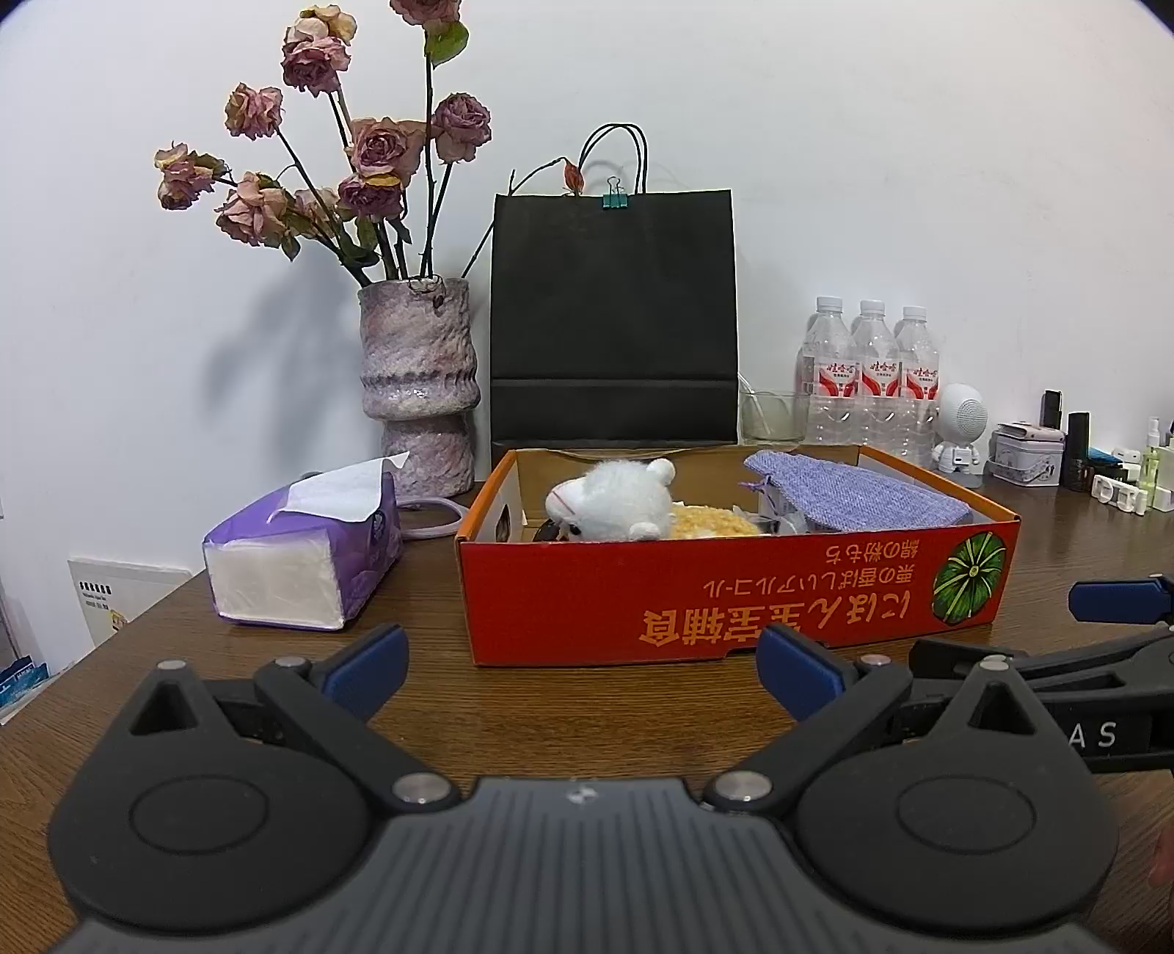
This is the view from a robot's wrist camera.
<question>If the camera were pointing due south, would the purple tissue pack located at [279, 568] be east or west of the white plush toy located at [621, 498]? Answer in JSON.</question>
<answer>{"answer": "east"}</answer>
<question>Would the centre of the photo get closer to the purple tissue pack located at [279, 568] if the purple tissue pack located at [279, 568] were nudged slightly leftward? Answer in JSON.</question>
<answer>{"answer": "no"}</answer>
